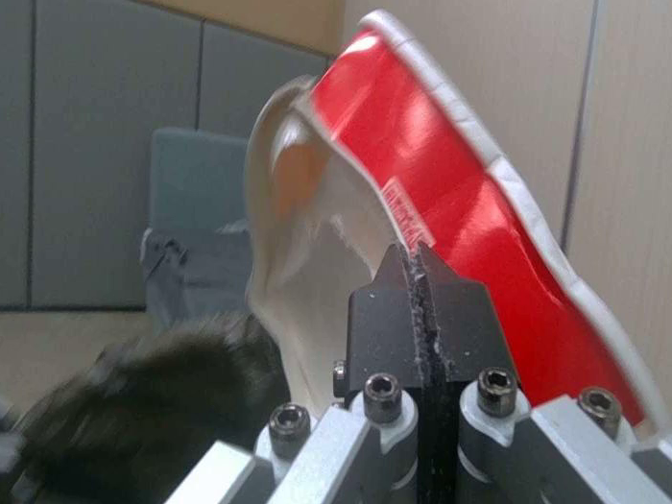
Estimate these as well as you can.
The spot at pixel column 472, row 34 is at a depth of one hundred twenty-eight centimetres.
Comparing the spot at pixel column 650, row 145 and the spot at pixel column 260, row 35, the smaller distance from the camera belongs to the spot at pixel column 650, row 145.
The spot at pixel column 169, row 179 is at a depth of one hundred sixty-nine centimetres.
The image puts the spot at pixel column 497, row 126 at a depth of one hundred twenty centimetres.
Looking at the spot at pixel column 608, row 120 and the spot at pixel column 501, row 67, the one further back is the spot at pixel column 501, row 67.
